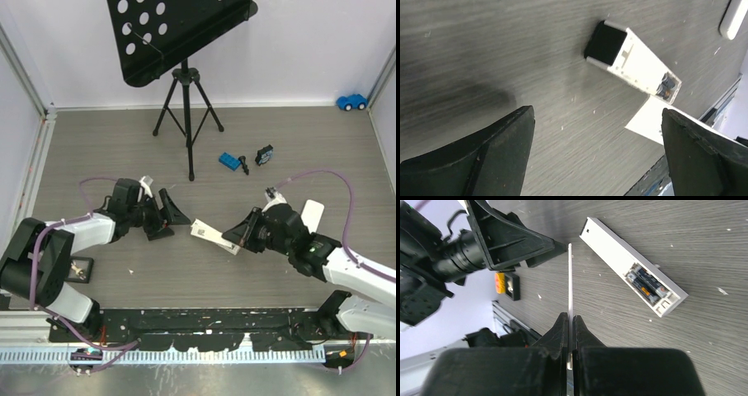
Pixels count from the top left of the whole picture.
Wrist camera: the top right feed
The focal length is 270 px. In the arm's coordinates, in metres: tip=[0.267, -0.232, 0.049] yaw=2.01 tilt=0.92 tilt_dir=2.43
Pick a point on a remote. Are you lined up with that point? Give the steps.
Remote: at (630, 57)
Spot straight below the gripper: (551, 89)
Offset right in the image ≈ 0.050 m
Offset up in the image ≈ 0.011 m
Image right, in the arm's axes = (cos(yaw), sin(yaw)) = (cos(2.01), sin(2.01)) = (-0.425, 0.905)
Image up, in the arm's axes = (-sin(yaw), cos(yaw)) = (-0.905, -0.425)
Move = offset right × image right + offset up × image up = 0.050 × (-0.425, 0.905) + 0.011 × (-0.905, -0.425) = (-0.031, 0.041) m
Target = tip + move = (0.267, -0.232) + (-0.031, 0.041) = (0.236, -0.191) m
Length of the move = √((-0.031)² + 0.041²) = 0.051 m
Lined up (within 0.02 m)? 0.051 ≥ 0.02, so no
